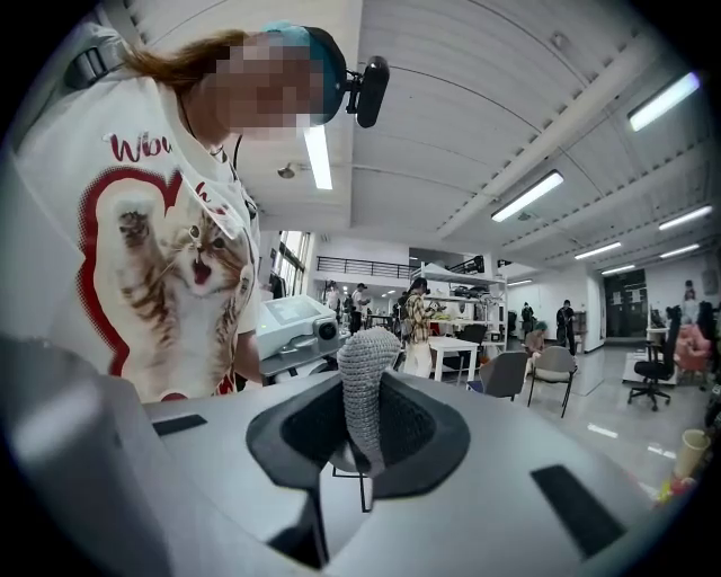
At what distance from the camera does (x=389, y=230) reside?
3.661m

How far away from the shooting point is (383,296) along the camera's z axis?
5.352m

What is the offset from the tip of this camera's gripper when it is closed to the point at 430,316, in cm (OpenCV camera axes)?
(83.6, 31.1, 189.7)

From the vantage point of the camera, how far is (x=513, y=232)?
294.0 cm

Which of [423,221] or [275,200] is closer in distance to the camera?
[275,200]

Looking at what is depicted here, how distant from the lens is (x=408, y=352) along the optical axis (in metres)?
2.098

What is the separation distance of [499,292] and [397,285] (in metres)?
2.870

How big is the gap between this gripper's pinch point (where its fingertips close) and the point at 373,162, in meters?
2.455

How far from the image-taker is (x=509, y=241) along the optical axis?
3361mm

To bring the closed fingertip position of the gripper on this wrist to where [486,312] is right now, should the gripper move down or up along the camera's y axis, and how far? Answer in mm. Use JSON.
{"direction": "down", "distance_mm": 527}

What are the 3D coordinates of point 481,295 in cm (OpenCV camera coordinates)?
(228.6, 17.7, 291.4)

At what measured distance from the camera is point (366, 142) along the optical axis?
1.608 meters

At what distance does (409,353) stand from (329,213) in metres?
2.893

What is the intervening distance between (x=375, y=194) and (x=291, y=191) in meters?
1.425

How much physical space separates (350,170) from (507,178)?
1984mm

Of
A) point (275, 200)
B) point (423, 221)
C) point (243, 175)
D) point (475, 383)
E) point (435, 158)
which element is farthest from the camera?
point (423, 221)

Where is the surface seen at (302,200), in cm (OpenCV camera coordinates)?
(-110.8, -156.9, 278.0)

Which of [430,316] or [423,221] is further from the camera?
[423,221]

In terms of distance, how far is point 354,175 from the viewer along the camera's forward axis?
216.7 cm

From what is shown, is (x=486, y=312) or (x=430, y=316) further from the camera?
(x=486, y=312)

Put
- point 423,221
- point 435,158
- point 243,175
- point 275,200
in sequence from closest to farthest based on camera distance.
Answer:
point 435,158
point 243,175
point 275,200
point 423,221

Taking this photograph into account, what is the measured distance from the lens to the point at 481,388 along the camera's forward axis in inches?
48.37

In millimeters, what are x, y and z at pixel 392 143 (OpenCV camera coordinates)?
(330, -1640, 1594)

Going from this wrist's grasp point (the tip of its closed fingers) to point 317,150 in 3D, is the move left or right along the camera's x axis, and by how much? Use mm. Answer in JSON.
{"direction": "left", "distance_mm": 449}

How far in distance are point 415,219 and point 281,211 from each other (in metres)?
2.744

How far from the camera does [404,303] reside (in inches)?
82.65

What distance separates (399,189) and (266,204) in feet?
8.250
